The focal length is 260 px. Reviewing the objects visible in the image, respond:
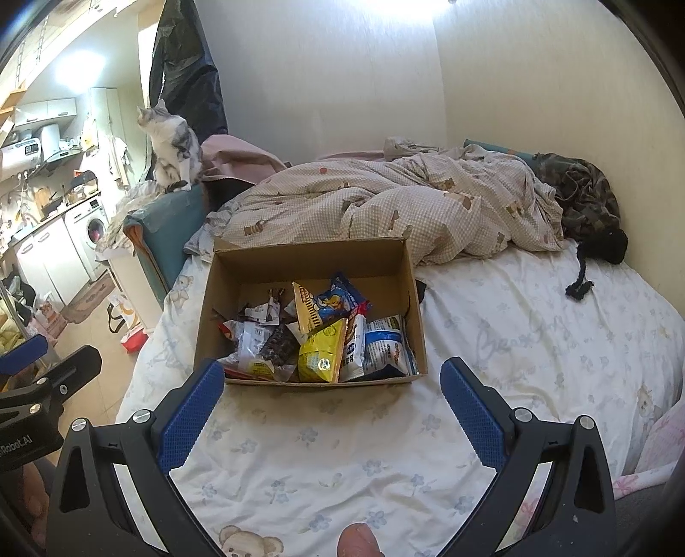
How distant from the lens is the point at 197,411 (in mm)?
83

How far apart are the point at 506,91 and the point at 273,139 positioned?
4.860 ft

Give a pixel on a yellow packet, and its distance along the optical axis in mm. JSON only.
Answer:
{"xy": [319, 358], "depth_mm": 305}

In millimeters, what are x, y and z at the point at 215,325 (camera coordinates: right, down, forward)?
(-168, 59, 351)

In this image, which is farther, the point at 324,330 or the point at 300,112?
the point at 300,112

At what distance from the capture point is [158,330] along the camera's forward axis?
1.587ft

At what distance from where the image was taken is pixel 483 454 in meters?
0.064

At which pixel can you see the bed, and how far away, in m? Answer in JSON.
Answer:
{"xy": [535, 343], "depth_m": 0.323}

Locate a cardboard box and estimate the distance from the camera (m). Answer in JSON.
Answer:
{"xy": [308, 257], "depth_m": 0.385}

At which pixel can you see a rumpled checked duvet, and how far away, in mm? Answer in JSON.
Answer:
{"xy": [385, 206], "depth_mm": 571}

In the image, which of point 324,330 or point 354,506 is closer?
point 354,506

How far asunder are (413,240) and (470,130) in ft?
4.570

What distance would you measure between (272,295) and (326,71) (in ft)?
5.380

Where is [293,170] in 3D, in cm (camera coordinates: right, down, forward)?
(-12.2, -36.9, 78.9)

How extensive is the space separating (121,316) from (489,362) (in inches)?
63.24

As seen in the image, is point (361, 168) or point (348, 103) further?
point (348, 103)

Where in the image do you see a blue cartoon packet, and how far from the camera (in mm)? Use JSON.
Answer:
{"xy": [332, 302], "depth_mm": 371}

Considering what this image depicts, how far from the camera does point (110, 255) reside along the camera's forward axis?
74.3 centimetres

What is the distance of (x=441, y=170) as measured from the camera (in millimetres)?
657

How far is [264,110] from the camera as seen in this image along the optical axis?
1.417 m

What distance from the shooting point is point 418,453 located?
0.248 m

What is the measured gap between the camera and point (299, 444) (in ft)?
0.922
